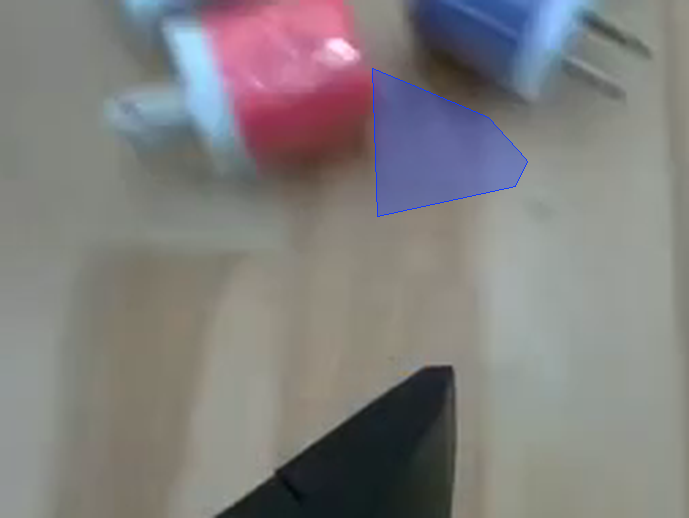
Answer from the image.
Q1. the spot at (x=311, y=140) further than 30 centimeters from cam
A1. No.

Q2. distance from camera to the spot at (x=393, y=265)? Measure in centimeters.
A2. That's 19.4 centimeters.

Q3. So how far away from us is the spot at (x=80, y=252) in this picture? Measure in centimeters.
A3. I'd estimate 19.8 centimeters.

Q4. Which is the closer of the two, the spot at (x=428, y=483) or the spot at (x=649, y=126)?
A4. The spot at (x=428, y=483) is closest.

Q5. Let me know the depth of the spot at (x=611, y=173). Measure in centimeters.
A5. Close to 19.6 centimeters.

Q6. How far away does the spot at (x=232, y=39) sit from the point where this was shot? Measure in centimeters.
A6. Depth: 17.5 centimeters.

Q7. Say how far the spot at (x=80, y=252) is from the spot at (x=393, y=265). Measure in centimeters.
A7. 6.5 centimeters

